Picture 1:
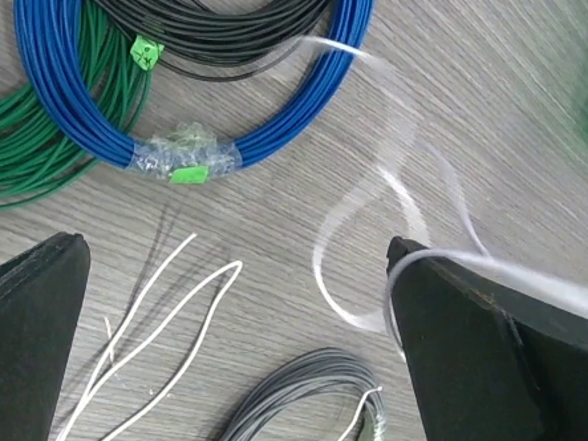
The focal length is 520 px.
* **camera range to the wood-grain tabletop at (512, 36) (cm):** 31
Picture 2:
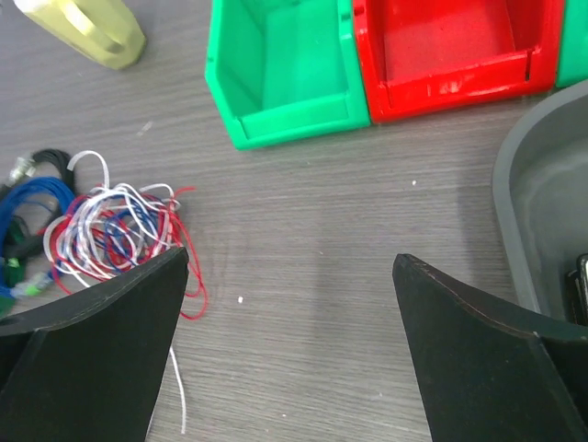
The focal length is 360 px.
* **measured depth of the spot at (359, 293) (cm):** 27
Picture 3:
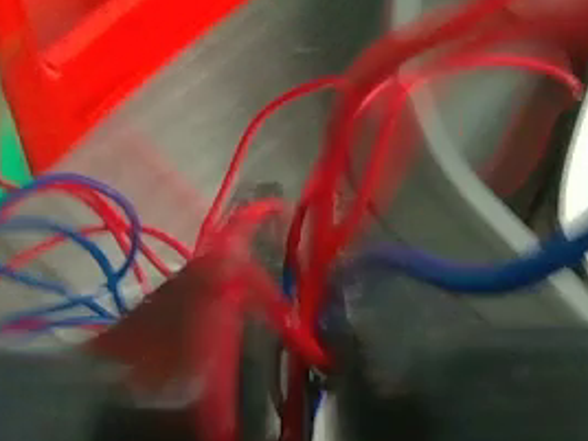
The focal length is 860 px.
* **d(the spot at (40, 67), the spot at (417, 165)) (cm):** 11
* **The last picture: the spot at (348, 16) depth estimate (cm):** 31
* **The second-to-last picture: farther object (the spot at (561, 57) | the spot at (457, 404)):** spot at (561, 57)
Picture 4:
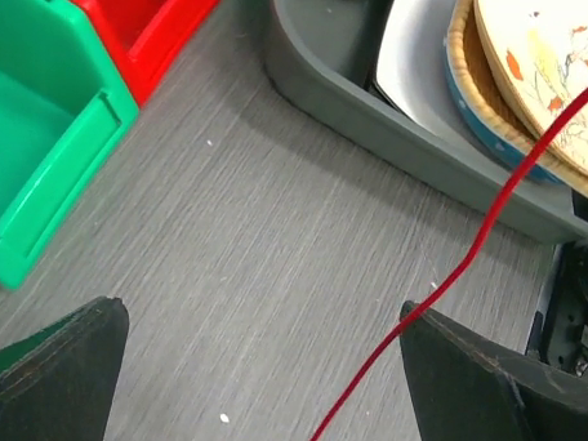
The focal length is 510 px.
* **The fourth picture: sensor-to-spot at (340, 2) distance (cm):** 43
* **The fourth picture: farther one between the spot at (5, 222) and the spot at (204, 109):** spot at (204, 109)
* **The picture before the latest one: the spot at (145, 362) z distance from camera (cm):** 8
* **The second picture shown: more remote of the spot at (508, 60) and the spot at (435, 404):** spot at (508, 60)
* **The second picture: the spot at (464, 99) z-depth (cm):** 25
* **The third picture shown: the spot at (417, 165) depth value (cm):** 24
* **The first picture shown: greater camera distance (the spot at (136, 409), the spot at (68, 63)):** spot at (136, 409)
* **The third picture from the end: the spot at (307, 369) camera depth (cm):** 27
